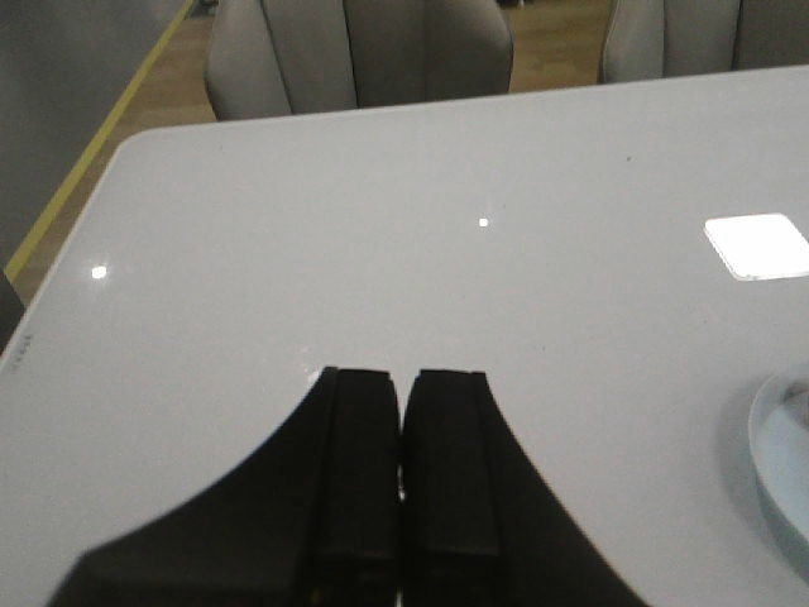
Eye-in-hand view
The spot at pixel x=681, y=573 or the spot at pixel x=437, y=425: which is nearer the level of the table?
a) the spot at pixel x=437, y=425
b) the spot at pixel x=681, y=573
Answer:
b
